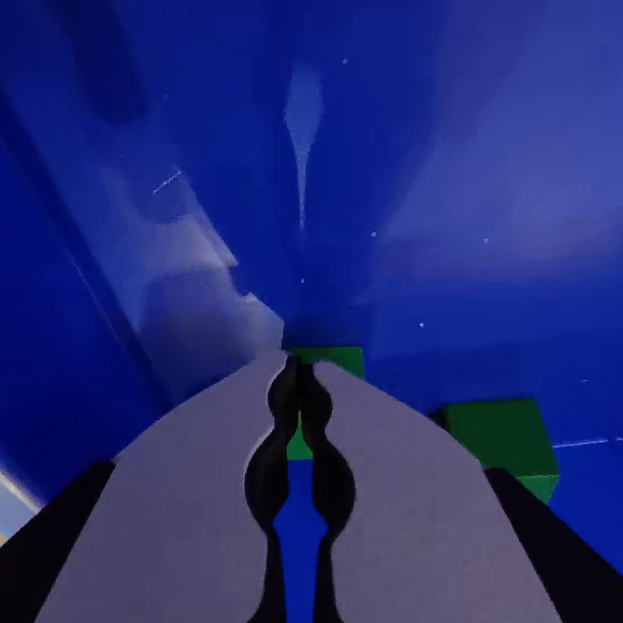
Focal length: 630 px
1. Quick one: depth of the spot at pixel (463, 510)?
8.5 cm
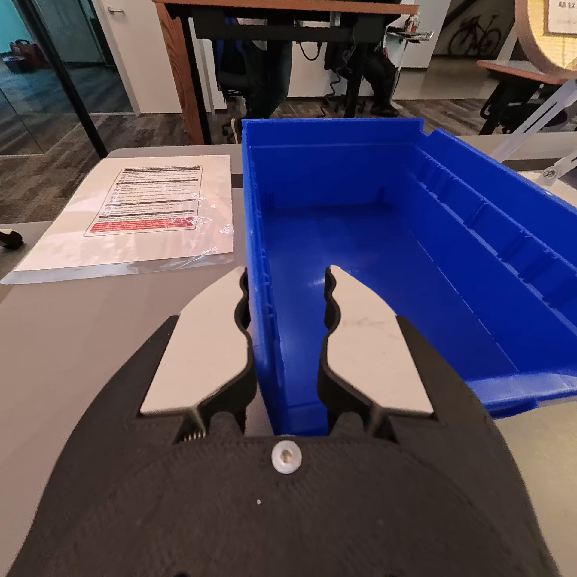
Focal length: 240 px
2. Quick one: depth of the spot at pixel (367, 258)?
27.0 cm
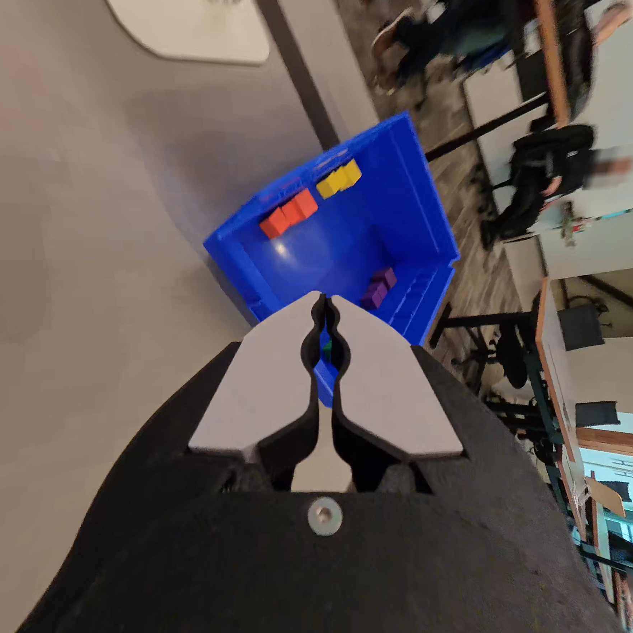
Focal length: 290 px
3. Quick one: depth of the spot at pixel (469, 491)?
5.7 cm
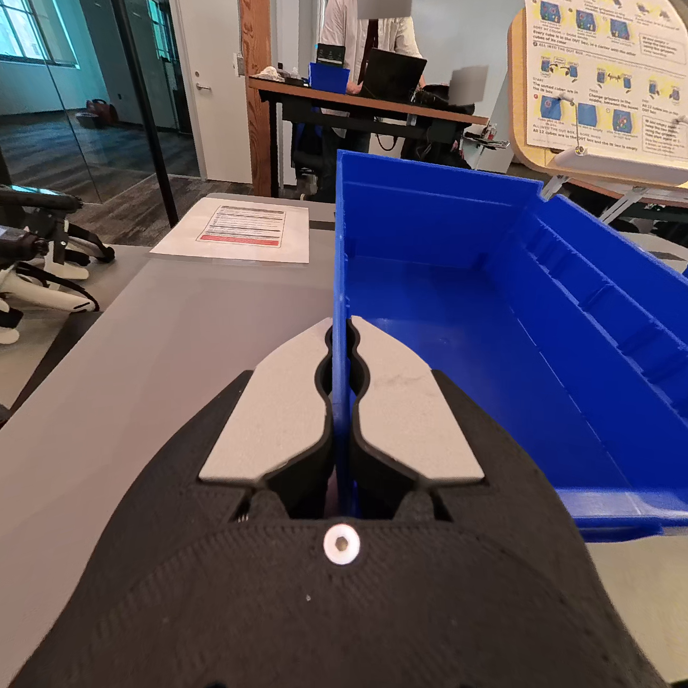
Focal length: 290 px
4. Quick one: depth of the spot at pixel (378, 202)?
29.9 cm
